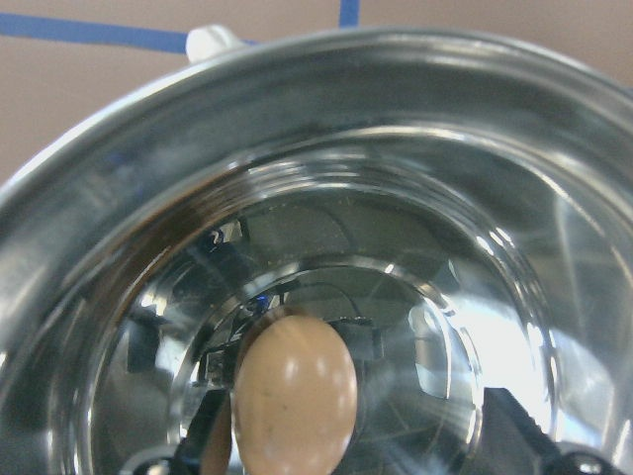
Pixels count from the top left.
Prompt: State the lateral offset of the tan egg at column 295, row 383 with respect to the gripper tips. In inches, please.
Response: 0.9 inches left

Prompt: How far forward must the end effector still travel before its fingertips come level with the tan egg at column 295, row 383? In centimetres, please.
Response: 1.8 centimetres

